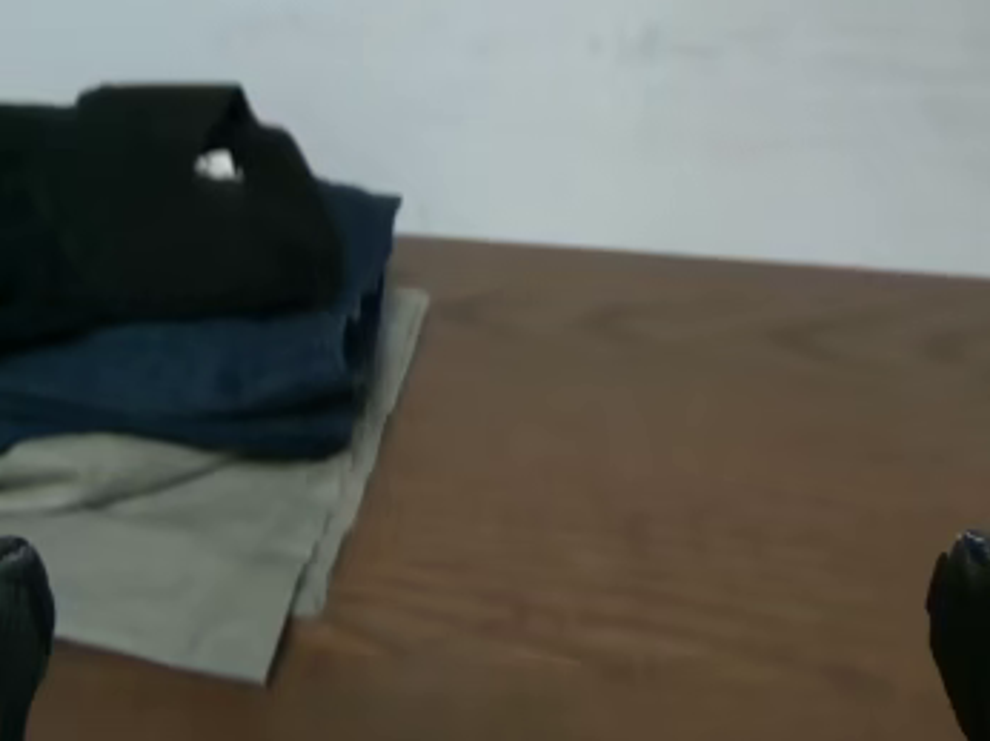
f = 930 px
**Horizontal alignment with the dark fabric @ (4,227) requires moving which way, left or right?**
left

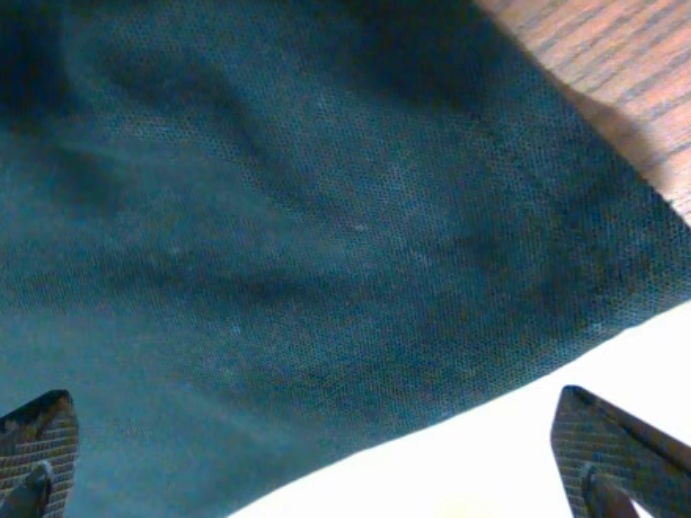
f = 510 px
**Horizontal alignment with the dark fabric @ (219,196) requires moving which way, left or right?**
left

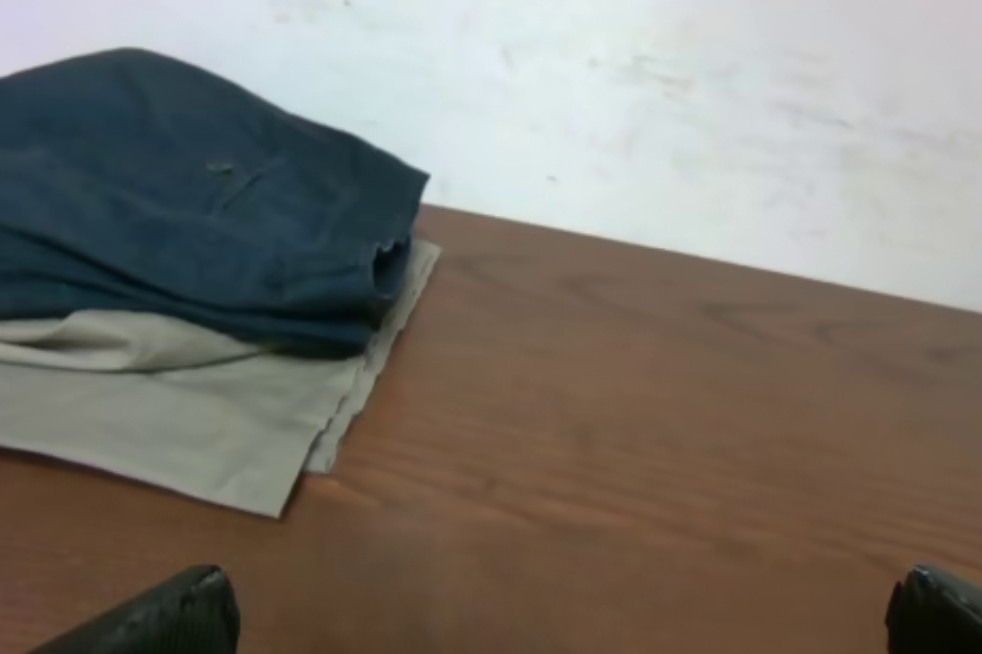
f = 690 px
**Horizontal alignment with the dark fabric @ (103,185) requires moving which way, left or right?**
left

